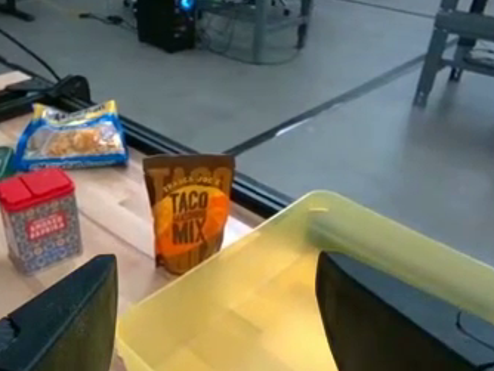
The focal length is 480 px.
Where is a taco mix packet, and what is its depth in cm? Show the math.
Location: (190, 179)
Edges: (153, 215), (228, 215)
Size in pixels = 228 - 153 = 75 px
True size ≈ 6.9 cm
Depth = focal length · true size / size in pixels = 480 · 6.9 / 75 = 44.2 cm
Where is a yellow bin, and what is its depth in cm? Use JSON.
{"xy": [225, 355], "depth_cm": 38.2}
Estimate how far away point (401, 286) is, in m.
0.09
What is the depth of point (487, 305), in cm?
37.4
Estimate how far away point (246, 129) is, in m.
2.61
